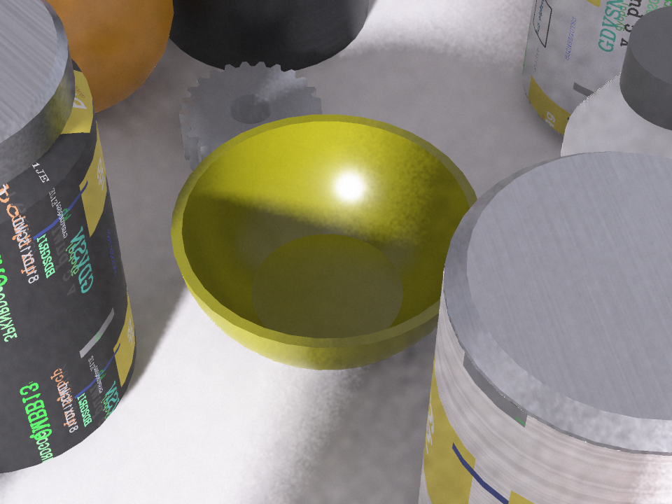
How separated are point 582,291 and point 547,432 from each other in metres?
0.029

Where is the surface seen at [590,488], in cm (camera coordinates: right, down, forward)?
(4.7, 4.4, 23.9)

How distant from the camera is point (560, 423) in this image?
229mm

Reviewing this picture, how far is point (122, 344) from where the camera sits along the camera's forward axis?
34.3 cm

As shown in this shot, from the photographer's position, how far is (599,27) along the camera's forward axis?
383 millimetres

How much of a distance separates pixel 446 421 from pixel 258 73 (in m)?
0.192

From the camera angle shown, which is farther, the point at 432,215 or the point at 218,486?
the point at 432,215

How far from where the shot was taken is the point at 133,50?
1.309 ft

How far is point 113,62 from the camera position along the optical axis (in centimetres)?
39.7

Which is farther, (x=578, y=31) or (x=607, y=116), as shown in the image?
(x=578, y=31)

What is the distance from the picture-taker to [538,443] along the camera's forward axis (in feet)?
0.775

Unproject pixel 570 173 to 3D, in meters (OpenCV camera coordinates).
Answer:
(0.048, -0.016, 0.265)

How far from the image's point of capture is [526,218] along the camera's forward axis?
10.10 inches

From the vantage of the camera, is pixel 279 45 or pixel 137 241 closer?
pixel 137 241

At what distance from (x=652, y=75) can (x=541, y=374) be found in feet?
0.298

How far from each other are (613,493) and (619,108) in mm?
104

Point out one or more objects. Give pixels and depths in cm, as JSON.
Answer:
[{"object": "bowl", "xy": [320, 239], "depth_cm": 39.3}]

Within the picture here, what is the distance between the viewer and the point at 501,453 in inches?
9.73
